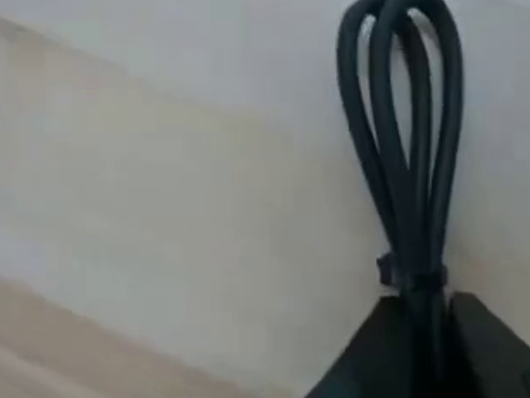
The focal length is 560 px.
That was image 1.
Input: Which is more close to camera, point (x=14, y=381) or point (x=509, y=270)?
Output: point (x=509, y=270)
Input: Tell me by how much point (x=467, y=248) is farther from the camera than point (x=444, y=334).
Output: 0.030 metres
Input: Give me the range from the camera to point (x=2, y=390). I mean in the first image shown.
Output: 0.144 metres
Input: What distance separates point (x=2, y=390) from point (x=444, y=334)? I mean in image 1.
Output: 0.113 metres
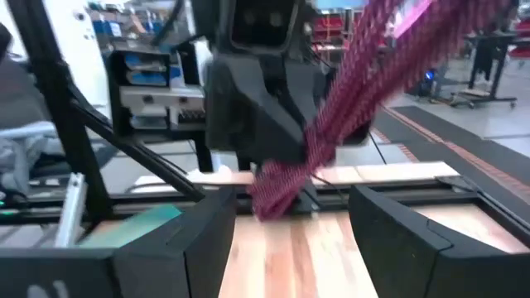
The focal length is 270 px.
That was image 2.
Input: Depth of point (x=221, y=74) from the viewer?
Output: 0.156 metres
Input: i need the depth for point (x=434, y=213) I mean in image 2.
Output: 0.488 metres
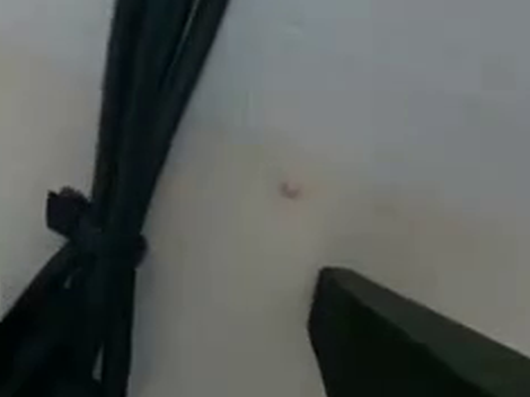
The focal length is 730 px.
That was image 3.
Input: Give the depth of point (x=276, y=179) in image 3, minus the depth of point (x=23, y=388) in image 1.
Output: -0.028 metres
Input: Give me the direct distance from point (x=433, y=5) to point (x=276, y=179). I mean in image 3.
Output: 0.034 metres
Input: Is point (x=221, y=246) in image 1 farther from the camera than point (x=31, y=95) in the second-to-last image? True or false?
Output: false
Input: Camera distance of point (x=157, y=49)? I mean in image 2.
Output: 0.165 metres
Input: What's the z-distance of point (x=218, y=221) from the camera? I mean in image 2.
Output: 0.078 metres
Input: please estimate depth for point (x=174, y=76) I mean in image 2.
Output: 0.175 metres
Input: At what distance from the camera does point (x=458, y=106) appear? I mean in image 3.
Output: 0.115 metres
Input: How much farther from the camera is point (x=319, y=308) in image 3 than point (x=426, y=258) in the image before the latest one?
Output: 0.047 metres
